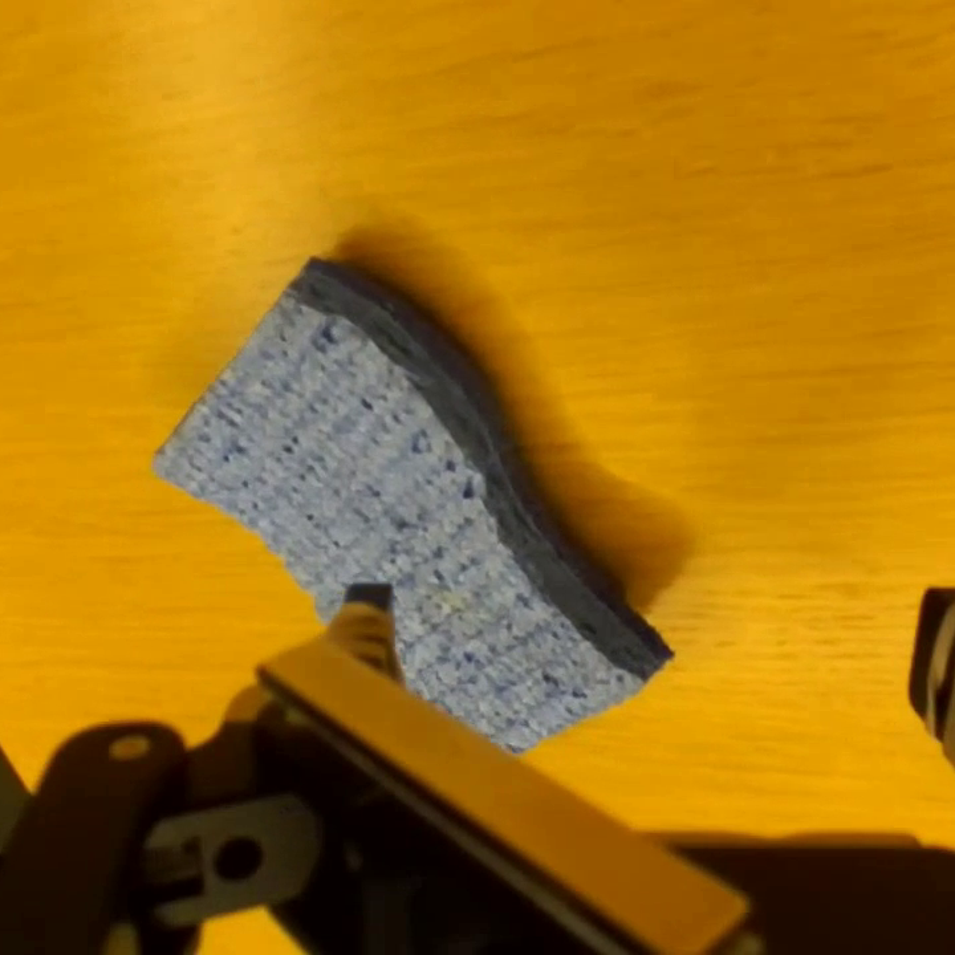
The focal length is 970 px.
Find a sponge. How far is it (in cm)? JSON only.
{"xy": [342, 446], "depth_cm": 20.2}
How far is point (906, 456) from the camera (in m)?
0.187
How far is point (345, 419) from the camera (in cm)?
19.8
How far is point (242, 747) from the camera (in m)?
0.111
